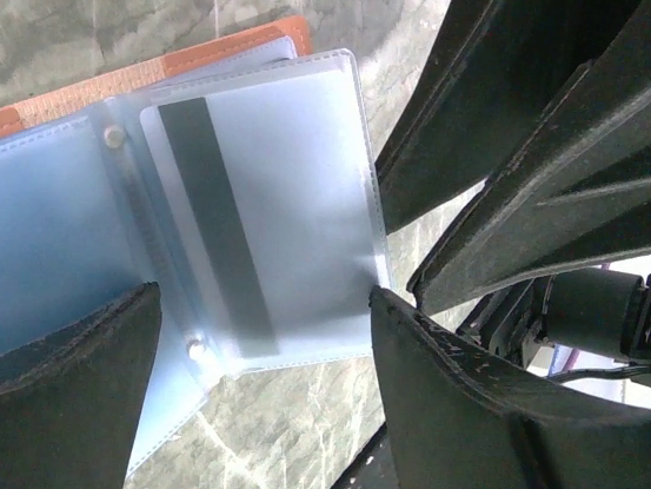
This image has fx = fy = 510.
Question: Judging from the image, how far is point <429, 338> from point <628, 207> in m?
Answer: 0.072 m

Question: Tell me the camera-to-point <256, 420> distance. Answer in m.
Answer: 0.196 m

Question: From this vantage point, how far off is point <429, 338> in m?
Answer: 0.102 m

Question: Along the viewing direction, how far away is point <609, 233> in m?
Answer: 0.135 m

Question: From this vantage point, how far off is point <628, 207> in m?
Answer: 0.136 m

